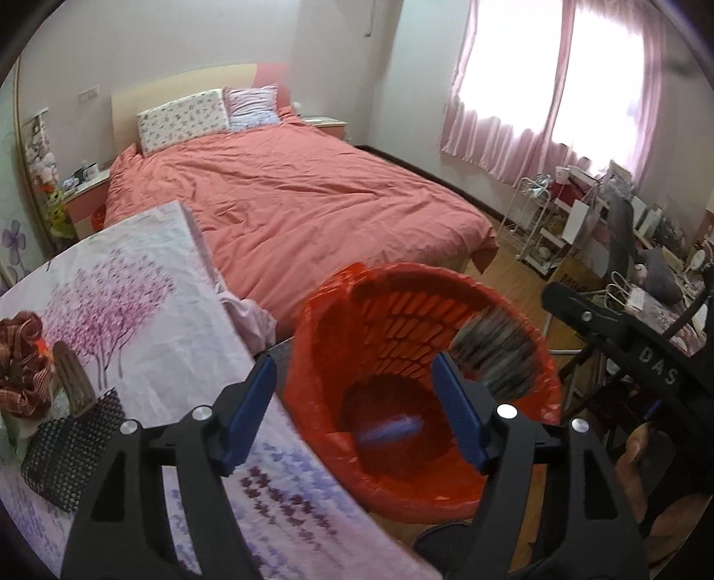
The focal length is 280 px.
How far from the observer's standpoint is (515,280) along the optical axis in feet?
5.085

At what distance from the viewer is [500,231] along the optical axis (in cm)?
192.8

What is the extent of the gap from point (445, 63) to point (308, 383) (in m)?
2.791

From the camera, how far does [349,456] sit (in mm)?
165

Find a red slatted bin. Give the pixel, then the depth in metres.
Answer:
[402,321], 0.363 metres

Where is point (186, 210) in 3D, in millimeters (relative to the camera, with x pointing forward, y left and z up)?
(369, 274, 131)

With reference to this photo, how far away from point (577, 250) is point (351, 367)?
175.6cm

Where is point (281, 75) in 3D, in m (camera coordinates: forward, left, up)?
(1.707, 0.628, 1.813)

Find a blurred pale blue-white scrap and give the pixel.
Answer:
(392, 428)

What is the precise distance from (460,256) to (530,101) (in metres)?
1.655

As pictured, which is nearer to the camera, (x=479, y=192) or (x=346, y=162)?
(x=346, y=162)

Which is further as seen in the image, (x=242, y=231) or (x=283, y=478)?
(x=242, y=231)

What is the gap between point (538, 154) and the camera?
154.4cm

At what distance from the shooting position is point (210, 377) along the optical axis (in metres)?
0.181

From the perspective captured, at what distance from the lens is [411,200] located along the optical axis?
1.002m

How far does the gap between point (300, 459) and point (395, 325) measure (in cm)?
23.9

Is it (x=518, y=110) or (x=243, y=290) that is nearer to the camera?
(x=243, y=290)

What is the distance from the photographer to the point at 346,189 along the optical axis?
3.386ft

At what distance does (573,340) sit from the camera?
1219 mm

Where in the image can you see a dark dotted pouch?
(67, 456)

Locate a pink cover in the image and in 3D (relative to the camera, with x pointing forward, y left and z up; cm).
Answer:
[303,201], at (92.0, 18.5, 31.7)

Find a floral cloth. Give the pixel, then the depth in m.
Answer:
[134, 312], 0.208 m
